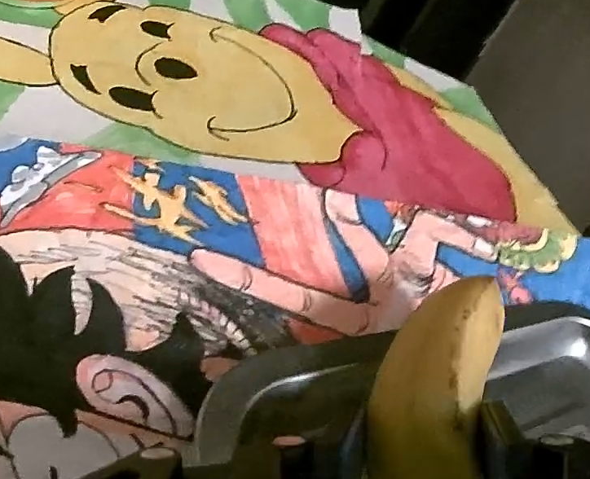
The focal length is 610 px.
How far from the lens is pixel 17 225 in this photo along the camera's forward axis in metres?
0.184

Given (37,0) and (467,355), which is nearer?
(467,355)

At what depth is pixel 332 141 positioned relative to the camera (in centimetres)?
31.4

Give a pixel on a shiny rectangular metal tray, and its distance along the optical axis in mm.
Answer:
(567, 365), 236 mm

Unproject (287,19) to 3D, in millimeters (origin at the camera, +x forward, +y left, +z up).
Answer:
(396, 10, 150)

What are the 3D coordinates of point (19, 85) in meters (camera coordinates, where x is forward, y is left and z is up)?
(0.249, 0.127, 0.069)

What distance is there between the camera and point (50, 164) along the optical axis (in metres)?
0.196

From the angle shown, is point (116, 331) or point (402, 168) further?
point (402, 168)

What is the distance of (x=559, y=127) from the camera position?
1194 mm

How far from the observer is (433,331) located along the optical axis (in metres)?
0.159

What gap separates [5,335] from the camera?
0.159 meters

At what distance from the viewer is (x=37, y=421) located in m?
0.144

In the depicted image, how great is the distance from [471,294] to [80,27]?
0.851ft

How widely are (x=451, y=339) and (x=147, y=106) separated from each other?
187mm

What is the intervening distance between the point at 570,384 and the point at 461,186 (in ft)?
0.465

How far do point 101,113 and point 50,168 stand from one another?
68mm

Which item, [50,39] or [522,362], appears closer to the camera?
[522,362]

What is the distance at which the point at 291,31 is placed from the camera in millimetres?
388

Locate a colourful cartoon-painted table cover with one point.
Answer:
(221,160)
